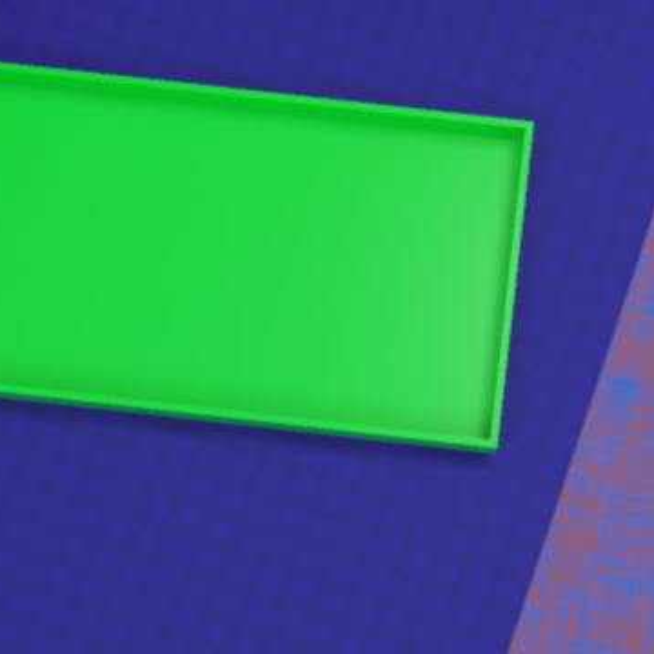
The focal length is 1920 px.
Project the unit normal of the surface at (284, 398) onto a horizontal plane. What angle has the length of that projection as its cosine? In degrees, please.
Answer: 90 degrees
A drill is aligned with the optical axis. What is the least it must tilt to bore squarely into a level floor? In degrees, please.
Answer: 10 degrees
